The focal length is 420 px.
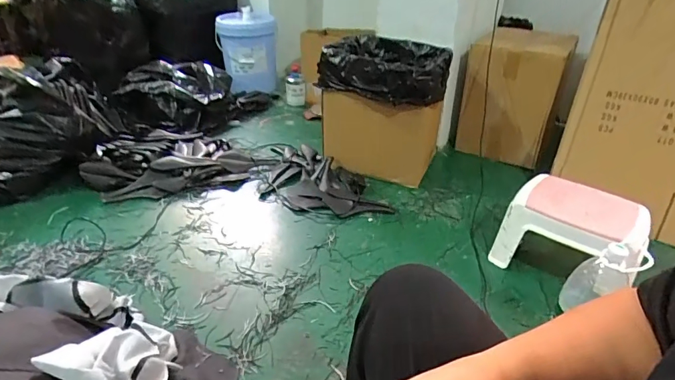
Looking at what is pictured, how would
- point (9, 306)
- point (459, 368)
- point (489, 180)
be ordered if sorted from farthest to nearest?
point (489, 180) → point (9, 306) → point (459, 368)

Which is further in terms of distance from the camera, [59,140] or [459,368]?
[59,140]

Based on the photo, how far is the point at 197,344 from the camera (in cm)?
90.1

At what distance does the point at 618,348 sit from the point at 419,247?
0.862m

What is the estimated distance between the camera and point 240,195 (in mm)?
1378

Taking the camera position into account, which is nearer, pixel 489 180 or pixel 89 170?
pixel 89 170

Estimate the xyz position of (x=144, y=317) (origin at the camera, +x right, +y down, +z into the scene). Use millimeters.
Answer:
(-431, 285, 941)

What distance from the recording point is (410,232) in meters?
1.221

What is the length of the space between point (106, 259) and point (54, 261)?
0.123m

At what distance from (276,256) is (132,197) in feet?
1.817

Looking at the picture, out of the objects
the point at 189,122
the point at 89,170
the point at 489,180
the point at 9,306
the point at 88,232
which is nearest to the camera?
the point at 9,306

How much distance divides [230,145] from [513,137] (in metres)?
1.045

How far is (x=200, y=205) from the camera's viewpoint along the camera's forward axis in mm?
1335

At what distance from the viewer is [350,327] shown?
0.958 m

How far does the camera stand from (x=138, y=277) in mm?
1067

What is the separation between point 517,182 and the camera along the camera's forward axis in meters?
1.484

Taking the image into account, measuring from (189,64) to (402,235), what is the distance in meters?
1.127

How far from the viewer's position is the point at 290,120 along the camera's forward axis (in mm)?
1880

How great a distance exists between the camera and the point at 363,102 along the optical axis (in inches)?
50.33

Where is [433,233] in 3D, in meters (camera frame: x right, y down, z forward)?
(0.278, 0.127, 1.218)

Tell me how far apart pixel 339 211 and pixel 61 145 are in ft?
2.907

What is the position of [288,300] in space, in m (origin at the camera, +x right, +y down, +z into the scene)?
(-0.119, 0.266, 1.015)

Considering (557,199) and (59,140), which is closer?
(557,199)
